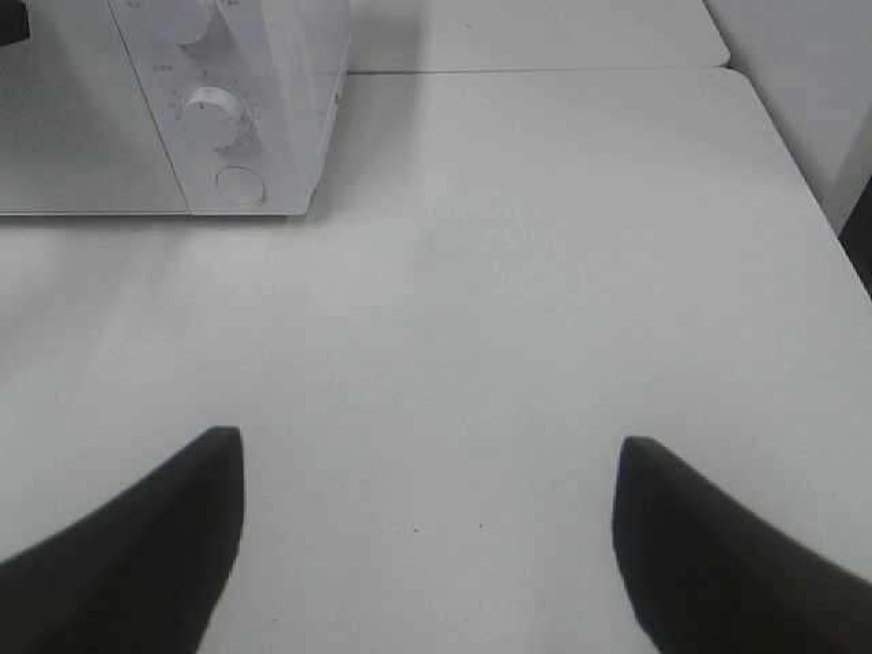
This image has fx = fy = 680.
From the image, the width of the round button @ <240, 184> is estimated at 3.6 cm.
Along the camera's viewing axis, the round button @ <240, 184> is 51.5 cm out.
